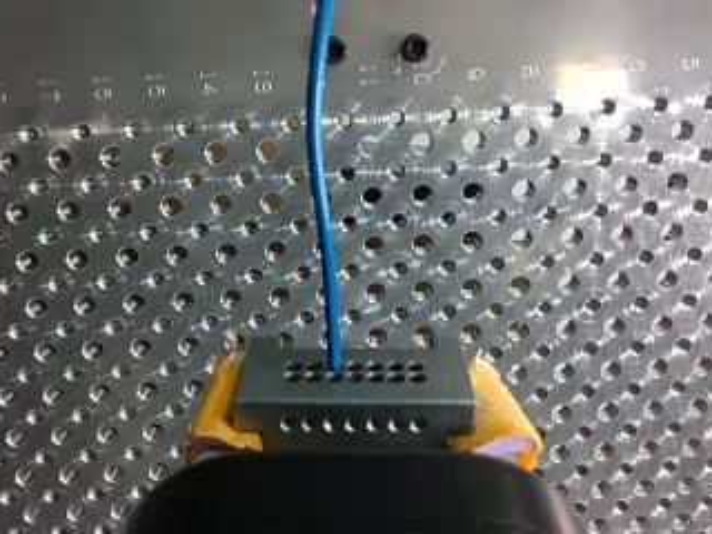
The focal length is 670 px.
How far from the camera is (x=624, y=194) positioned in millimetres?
270

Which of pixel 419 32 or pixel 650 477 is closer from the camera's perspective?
pixel 419 32

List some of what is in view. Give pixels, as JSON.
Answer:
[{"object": "blue cable", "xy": [321, 201]}, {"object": "grey connector", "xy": [357, 390]}]

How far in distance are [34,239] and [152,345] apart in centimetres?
6.3

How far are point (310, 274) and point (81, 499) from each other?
5.92 inches

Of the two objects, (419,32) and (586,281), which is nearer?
(419,32)

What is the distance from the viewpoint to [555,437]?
30.0 cm

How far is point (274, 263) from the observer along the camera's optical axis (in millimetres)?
273

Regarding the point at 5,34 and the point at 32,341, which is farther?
the point at 32,341

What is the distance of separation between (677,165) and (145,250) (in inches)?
8.40

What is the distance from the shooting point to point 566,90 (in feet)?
0.844

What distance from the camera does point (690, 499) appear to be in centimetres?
31.1

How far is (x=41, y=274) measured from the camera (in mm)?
271

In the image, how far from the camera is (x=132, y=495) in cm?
30.3

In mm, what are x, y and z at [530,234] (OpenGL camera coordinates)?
(71, 13, -274)

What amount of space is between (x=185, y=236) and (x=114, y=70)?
0.067 meters

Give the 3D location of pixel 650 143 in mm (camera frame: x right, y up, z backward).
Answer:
(114, 48, -264)

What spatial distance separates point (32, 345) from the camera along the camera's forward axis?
0.918ft
